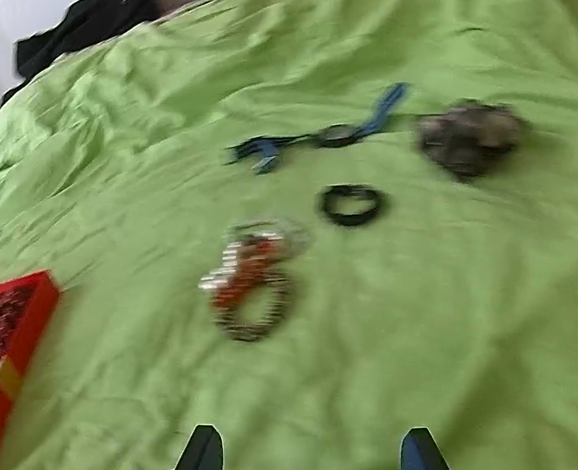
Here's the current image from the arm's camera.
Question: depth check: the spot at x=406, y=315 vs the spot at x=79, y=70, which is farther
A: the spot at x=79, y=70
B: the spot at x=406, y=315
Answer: A

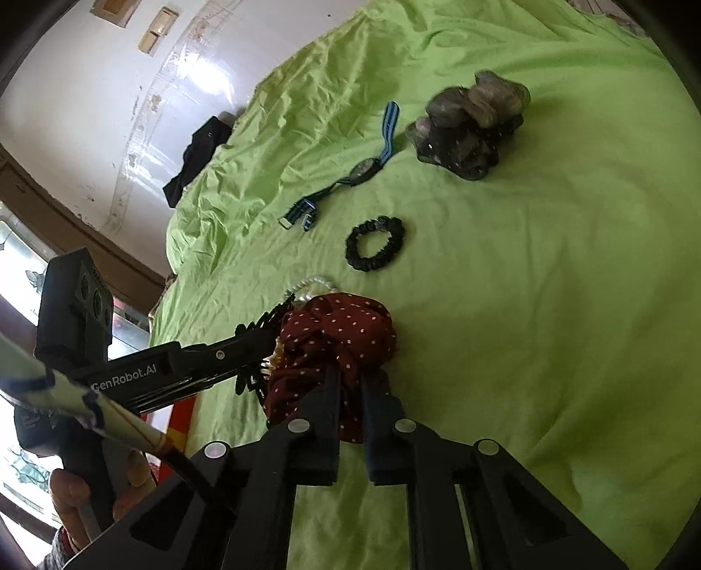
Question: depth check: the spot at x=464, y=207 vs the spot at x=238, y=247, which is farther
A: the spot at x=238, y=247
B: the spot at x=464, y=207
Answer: A

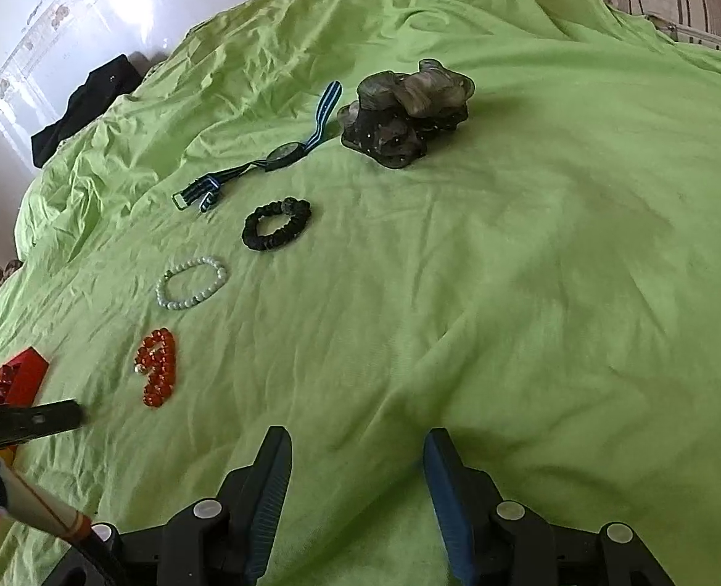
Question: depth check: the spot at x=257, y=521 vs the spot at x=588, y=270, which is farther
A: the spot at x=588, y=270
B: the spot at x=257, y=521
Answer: A

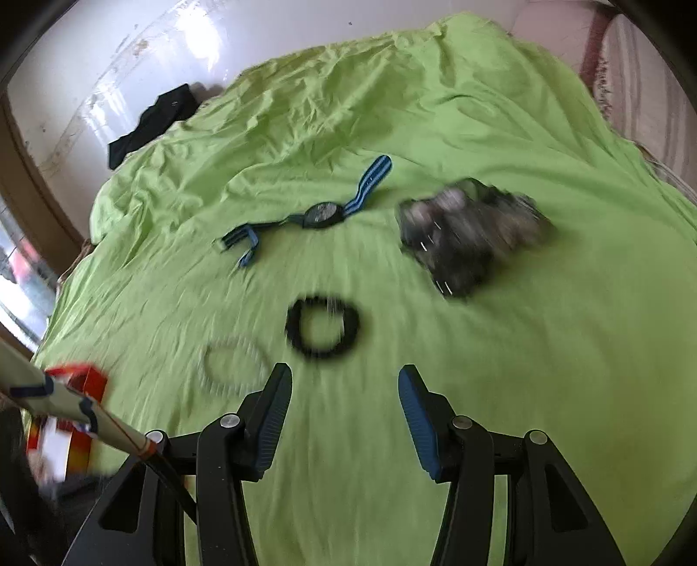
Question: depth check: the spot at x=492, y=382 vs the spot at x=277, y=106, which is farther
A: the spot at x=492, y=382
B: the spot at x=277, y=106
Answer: B

